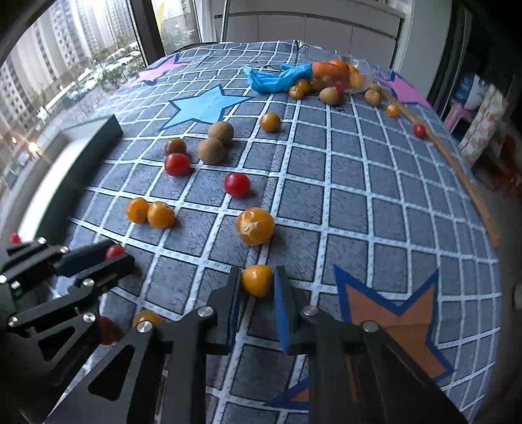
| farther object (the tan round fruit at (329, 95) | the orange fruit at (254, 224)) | the tan round fruit |
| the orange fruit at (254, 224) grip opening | 2 centimeters |
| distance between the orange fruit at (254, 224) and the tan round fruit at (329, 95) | 21 centimeters |
